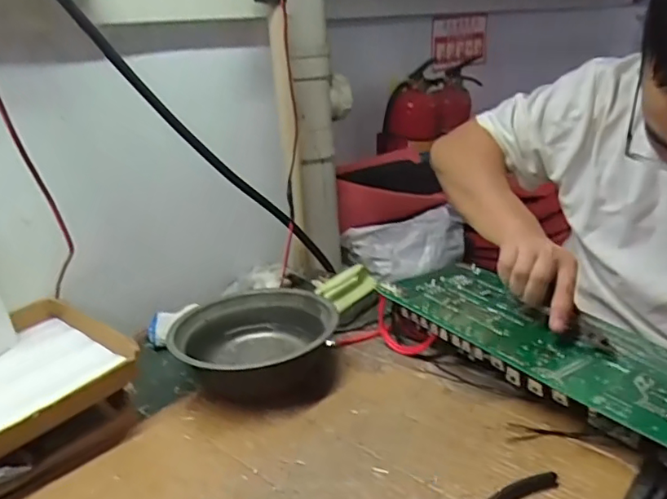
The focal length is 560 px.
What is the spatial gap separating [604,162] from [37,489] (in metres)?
0.719

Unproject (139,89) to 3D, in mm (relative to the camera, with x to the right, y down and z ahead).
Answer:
(-223, -184, 648)

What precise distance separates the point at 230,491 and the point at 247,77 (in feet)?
1.863

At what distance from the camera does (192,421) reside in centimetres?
58.0

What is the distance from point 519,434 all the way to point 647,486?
0.106 metres

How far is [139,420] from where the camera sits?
58.3cm

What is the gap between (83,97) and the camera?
2.127 ft

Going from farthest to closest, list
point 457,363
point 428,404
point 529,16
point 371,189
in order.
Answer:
point 529,16 > point 371,189 > point 457,363 > point 428,404

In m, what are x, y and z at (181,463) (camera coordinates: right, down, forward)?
(-0.142, 0.200, 0.523)

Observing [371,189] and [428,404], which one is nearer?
[428,404]

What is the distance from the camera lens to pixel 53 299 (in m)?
0.690

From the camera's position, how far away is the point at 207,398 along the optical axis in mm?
614

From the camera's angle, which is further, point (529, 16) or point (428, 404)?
point (529, 16)

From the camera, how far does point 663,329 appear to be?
0.693m

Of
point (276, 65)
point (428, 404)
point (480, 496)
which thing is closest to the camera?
point (480, 496)

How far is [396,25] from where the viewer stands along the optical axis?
143.7 cm

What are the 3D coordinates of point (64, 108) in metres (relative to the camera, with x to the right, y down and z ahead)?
(-0.313, -0.163, 0.653)

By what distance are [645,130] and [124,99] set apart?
1.812 ft

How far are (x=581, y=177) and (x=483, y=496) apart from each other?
0.459m

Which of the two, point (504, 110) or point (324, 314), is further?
point (504, 110)

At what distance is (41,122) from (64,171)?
0.062m

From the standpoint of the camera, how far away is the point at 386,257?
3.999 feet

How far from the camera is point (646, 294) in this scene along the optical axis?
712 millimetres
